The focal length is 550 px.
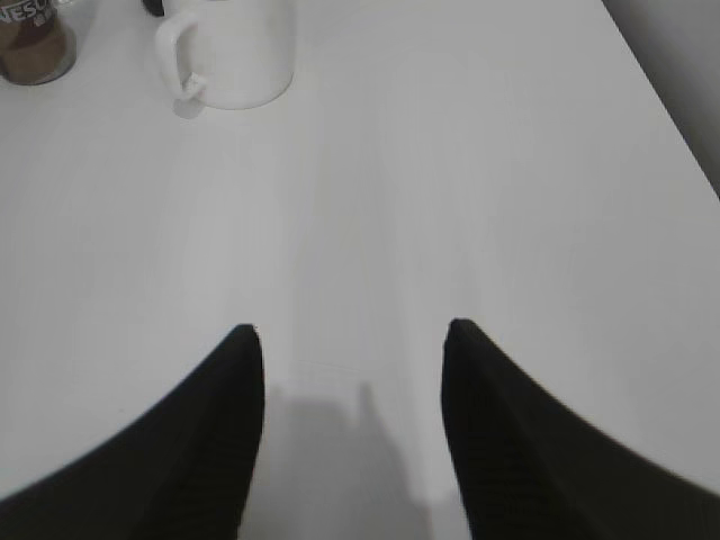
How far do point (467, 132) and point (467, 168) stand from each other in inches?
1.42

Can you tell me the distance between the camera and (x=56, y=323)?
309mm

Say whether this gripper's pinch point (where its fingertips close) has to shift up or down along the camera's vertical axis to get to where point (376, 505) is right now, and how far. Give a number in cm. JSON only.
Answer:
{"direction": "down", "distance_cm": 9.6}

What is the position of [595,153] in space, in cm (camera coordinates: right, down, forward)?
(16.9, -7.0, 40.2)

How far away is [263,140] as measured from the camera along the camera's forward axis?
39.6cm

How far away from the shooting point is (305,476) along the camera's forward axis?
27.0cm

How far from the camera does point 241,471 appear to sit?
0.324 feet

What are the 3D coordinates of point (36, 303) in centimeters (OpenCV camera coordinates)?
(-18.5, 3.0, 31.5)

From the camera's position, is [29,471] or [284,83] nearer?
[29,471]

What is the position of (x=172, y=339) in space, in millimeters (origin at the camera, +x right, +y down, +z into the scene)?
(-105, 50, 307)

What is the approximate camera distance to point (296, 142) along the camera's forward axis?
15.57 inches

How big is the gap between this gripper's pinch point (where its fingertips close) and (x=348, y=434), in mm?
175

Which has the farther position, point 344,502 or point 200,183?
point 200,183

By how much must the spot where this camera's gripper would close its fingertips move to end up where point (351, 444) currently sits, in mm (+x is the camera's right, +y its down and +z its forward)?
(-4, 73, 158)

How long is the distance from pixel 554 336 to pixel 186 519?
0.933 feet

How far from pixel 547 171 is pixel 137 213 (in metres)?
0.278

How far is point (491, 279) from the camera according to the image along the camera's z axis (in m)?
0.338

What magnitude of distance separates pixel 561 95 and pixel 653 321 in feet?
0.647

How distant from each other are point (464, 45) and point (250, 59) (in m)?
0.187

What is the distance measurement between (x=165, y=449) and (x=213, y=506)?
0.013m

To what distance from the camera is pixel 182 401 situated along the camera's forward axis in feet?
0.283

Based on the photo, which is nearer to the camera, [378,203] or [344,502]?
[344,502]

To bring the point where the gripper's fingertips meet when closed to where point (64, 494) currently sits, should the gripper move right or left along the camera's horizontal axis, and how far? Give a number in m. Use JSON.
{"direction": "left", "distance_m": 0.033}

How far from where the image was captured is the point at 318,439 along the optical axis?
28.0 cm

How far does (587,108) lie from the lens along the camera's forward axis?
0.429 meters
